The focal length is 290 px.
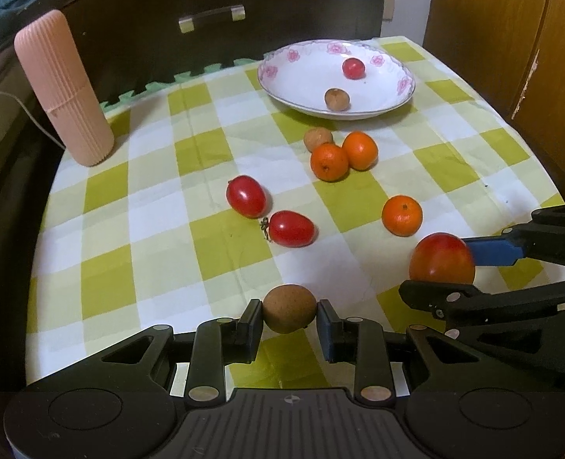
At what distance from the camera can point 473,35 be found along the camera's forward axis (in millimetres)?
582

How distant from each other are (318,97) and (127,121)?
25.0 cm

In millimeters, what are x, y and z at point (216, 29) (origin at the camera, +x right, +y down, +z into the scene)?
(-98, -291, 345)

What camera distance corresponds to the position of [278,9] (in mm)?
342

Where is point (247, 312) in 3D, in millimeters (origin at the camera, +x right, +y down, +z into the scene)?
(-17, 38, 131)

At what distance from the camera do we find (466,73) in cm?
68.4

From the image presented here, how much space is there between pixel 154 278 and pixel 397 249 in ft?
0.632

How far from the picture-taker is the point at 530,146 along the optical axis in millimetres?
548

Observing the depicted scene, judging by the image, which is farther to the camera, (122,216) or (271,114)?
(271,114)

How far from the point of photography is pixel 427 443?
0.040 metres

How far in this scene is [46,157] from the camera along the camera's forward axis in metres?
0.311

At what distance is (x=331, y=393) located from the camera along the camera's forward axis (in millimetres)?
59

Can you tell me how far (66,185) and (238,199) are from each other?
233mm

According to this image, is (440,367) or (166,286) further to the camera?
(166,286)

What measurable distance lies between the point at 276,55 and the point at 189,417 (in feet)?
1.280

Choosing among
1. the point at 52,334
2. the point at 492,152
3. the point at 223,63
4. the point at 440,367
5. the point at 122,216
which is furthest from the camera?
the point at 223,63

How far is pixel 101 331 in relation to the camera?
0.187 metres

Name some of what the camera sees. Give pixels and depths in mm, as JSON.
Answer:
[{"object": "checked cloth", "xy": [214, 164], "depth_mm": 277}, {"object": "brown fruit", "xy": [289, 308], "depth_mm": 143}]
